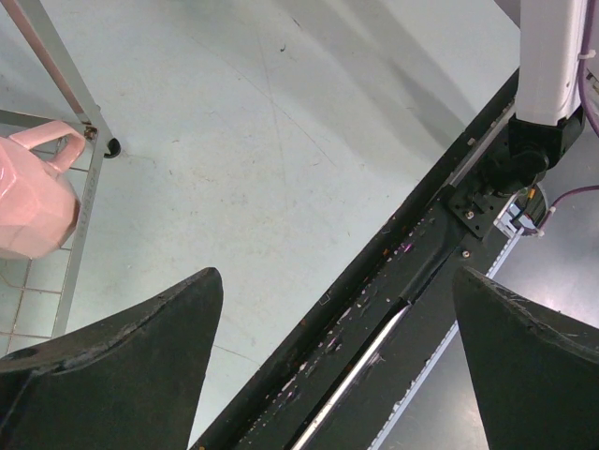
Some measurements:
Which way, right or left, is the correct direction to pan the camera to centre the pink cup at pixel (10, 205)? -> Left
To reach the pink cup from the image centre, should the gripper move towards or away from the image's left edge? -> Towards
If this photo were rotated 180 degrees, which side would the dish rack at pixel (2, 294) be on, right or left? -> Right
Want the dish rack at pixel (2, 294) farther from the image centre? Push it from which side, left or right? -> Right
